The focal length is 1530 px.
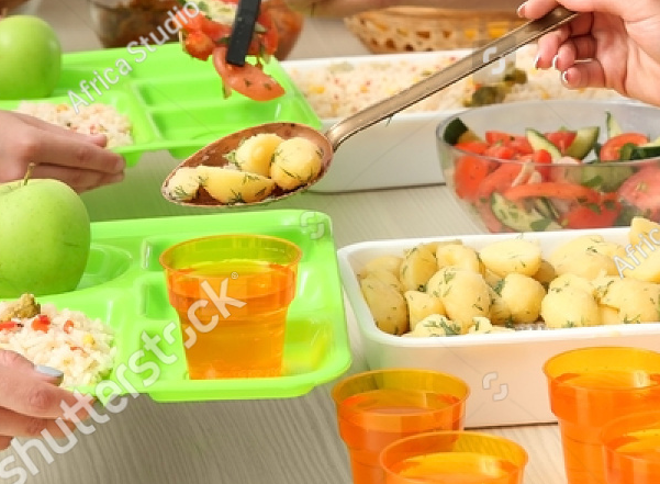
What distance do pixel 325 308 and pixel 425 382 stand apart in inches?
4.9

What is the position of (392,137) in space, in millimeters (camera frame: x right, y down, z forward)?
(66, -110, 1623)

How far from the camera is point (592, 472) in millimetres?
1055

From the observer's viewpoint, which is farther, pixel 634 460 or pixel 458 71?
pixel 458 71

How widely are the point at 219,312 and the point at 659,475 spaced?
31 centimetres

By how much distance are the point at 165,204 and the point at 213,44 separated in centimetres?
23

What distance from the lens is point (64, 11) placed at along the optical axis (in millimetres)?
2336

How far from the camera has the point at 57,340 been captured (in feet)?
3.60

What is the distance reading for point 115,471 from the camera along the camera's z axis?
1.15 meters

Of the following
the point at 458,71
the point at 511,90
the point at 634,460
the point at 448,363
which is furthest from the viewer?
the point at 511,90

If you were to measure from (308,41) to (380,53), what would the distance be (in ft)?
0.53

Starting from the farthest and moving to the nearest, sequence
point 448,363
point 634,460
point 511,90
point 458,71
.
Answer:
1. point 511,90
2. point 458,71
3. point 448,363
4. point 634,460

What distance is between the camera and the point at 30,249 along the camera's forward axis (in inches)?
46.8

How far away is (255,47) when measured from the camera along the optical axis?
167 centimetres

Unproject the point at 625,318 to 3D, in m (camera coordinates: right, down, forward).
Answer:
(0.22, 0.06, 1.16)

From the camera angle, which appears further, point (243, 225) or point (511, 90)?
point (511, 90)

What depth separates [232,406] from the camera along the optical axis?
4.06ft

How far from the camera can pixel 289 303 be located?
111 centimetres

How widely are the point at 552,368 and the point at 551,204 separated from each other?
322 millimetres

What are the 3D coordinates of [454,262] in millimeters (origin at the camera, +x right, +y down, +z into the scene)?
(101, 17, 1256)

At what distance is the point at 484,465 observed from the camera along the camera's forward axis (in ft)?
3.13

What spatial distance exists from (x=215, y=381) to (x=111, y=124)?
640 mm

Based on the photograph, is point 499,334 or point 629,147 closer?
point 499,334
